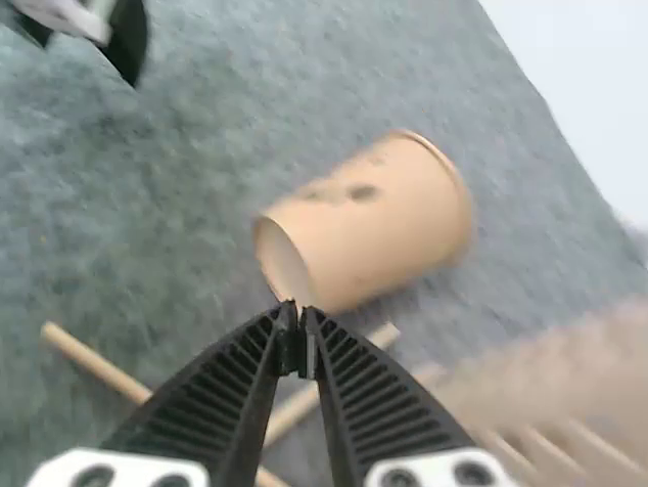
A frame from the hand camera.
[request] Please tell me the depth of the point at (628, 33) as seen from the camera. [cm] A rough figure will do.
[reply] 35 cm
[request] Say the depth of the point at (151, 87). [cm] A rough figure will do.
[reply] 26 cm
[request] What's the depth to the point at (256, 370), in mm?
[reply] 103 mm
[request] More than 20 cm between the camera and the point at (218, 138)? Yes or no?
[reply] Yes
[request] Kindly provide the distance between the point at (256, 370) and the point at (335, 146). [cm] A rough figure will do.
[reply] 22 cm
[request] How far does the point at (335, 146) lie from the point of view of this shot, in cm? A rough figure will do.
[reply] 30 cm
